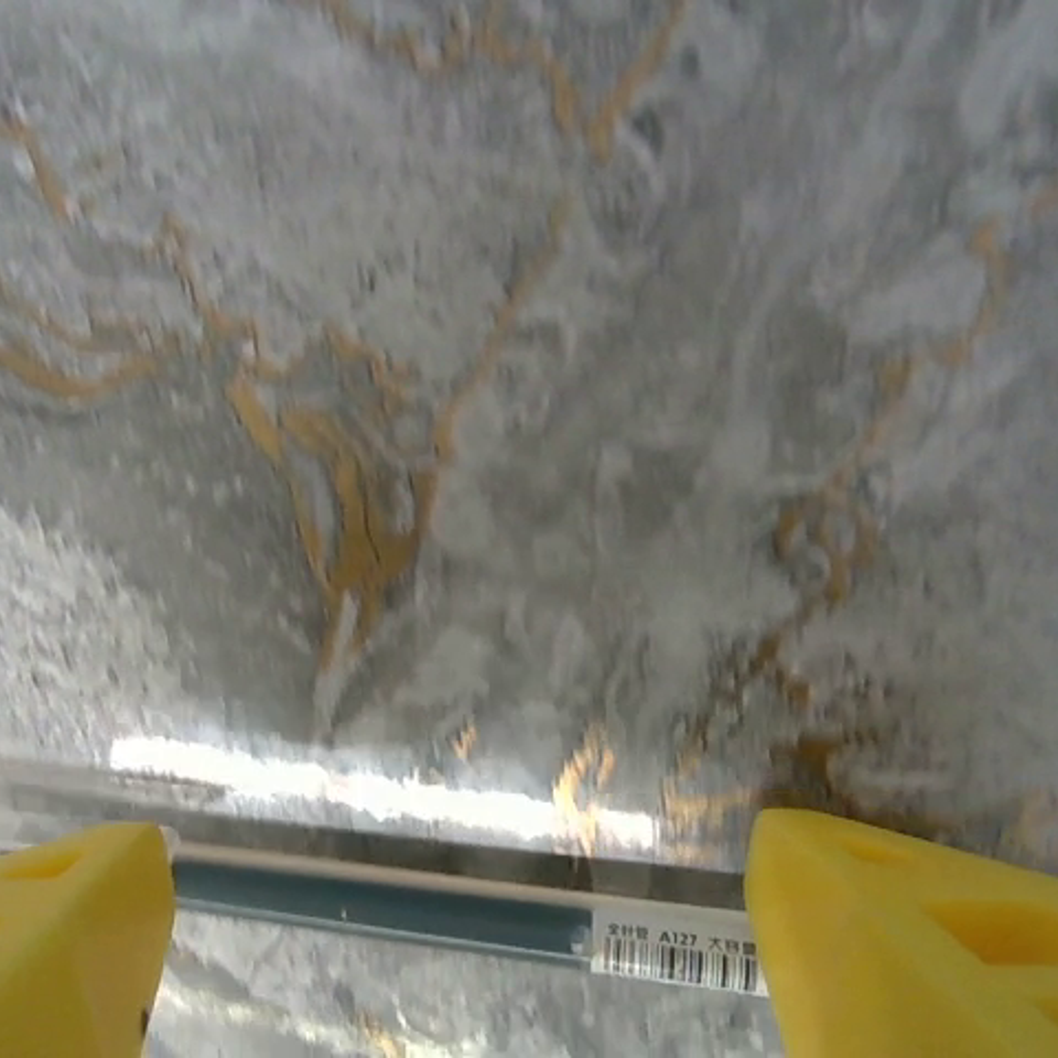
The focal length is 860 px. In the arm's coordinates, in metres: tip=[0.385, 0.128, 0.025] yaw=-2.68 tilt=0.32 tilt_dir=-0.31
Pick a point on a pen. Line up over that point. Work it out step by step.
Pen: pixel (446, 907)
Spot straight below the gripper: (479, 802)
Gap right in the image ≈ -0.004 m
Gap up in the image ≈ -0.016 m
Image right, in the arm's axes = (cos(yaw), sin(yaw)) = (cos(-2.68), sin(-2.68)) = (-0.895, -0.445)
Image up, in the arm's axes = (-sin(yaw), cos(yaw)) = (0.445, -0.895)
Move = gap right × image right + gap up × image up = -0.004 × (-0.895, -0.445) + (-0.016) × (0.445, -0.895) = (-0.004, 0.016) m
Goal = tip + move = (0.385, 0.128) + (-0.004, 0.016) = (0.381, 0.144) m
Distance to move = √((-0.004)² + 0.016²) = 0.016 m
Lined up before moving (within 0.02 m)? 0.016 < 0.02, so yes
